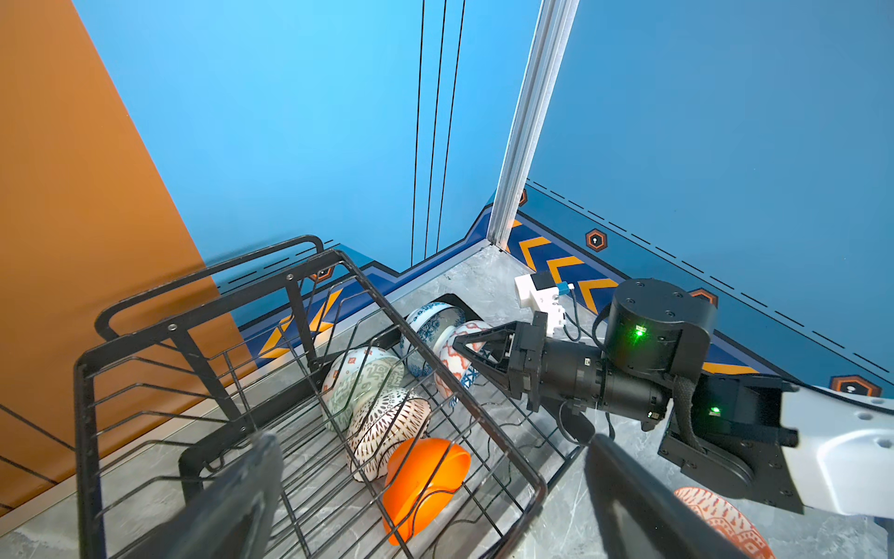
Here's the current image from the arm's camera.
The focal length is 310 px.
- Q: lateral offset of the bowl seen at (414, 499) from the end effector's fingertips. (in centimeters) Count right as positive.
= -2.0
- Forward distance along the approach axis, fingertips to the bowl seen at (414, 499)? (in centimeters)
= 13.8
